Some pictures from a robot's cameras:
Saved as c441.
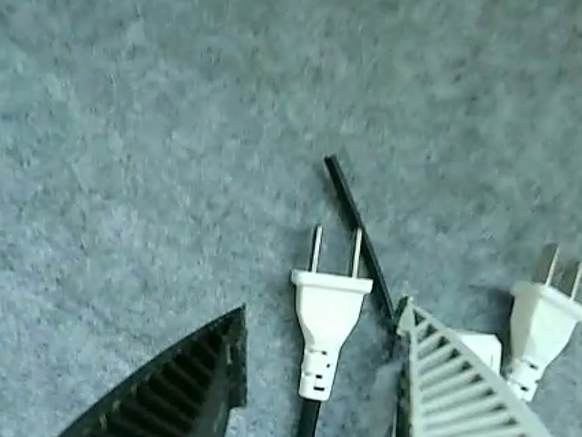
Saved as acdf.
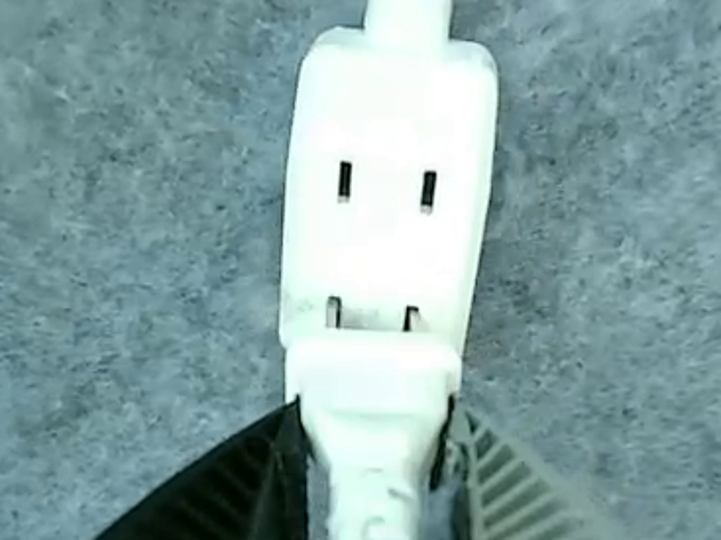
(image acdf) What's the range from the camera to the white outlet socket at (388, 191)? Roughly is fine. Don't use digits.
thirteen centimetres
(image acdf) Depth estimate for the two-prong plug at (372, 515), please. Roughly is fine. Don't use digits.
twelve centimetres
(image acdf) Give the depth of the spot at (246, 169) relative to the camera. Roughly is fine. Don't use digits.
fifteen centimetres
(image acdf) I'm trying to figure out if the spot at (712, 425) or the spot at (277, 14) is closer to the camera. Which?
the spot at (277, 14)
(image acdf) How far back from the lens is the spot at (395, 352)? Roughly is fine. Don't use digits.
thirteen centimetres
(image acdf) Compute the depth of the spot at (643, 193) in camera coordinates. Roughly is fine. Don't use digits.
fifteen centimetres
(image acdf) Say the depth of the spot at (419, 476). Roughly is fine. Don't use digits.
twelve centimetres
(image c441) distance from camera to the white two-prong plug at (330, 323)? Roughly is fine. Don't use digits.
eighteen centimetres
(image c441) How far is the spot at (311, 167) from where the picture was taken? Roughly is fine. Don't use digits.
nineteen centimetres
